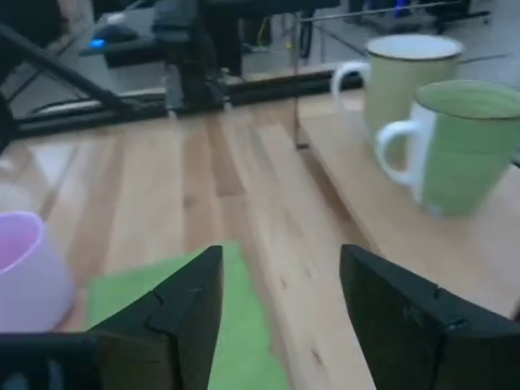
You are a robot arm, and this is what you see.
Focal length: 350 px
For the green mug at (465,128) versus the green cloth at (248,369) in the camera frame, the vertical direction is up.
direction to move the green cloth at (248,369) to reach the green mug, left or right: right
